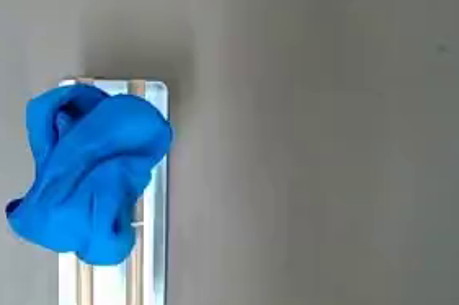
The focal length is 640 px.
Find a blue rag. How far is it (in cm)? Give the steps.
Pixel: (95, 142)
Endpoints: (53, 250), (109, 95)
Size in pixels = sqrt((109 - 53)^2 + (250 - 95)^2) = 165 px
Real size: about 12.3 cm
Depth = focal length * real size / size in pixels = 640 * 12.3 / 165 = 47.7 cm
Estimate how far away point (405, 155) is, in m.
0.635
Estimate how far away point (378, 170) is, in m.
0.636
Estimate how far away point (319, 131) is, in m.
0.631
